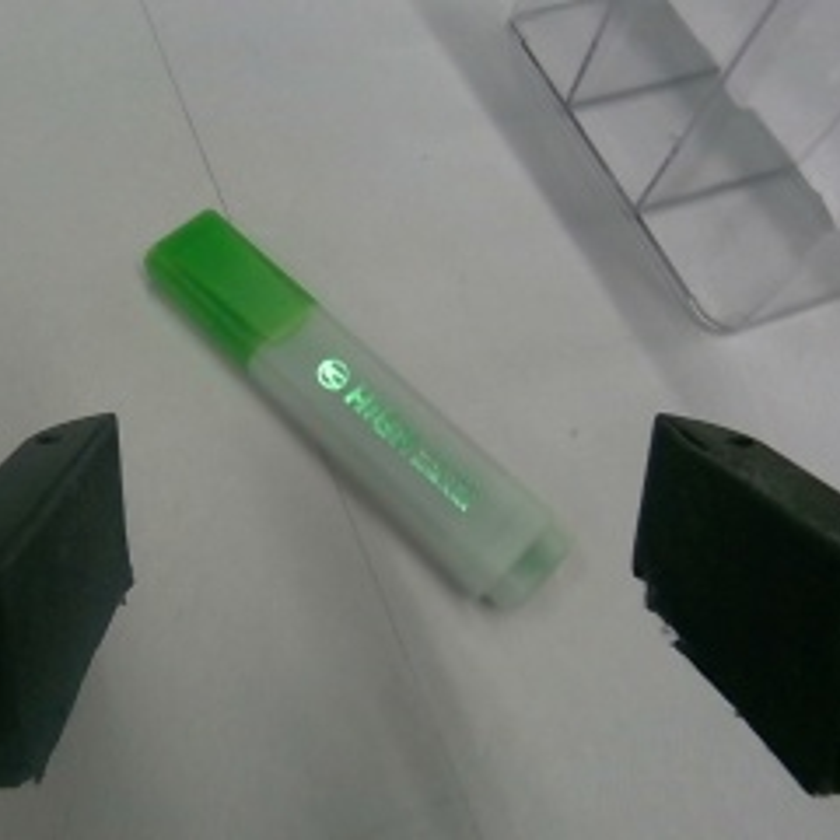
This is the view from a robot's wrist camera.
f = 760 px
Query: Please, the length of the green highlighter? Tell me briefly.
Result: Estimated 11.6 cm.
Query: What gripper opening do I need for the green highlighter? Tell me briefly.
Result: 2.3 cm, roughly.
